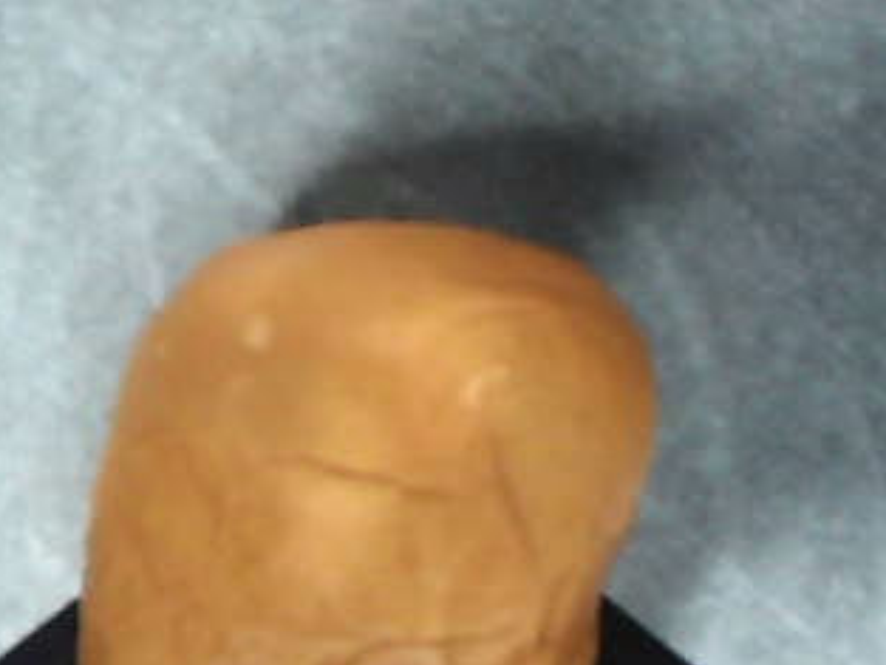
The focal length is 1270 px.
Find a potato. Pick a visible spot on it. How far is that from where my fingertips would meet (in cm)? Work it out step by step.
Where the fingertips would meet: at (333, 639), depth ~ 12.3 cm
Potato: at (358, 561), depth ~ 9.6 cm
Ahead = object depth - fingertip depth = 9.6 - 12.3 = -2.7 cm
Right of the fingertips ~ 0.2 cm
Down from the fingertips ~ -1.2 cm
Straight-line distance = sqrt(ahead**2 + right**2 + down**2) = sqrt((-2.7)**2 + 0.2**2 + (-1.2)**2) = 3.0 cm
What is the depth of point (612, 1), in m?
0.126
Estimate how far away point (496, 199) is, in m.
0.134
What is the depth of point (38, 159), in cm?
13.8
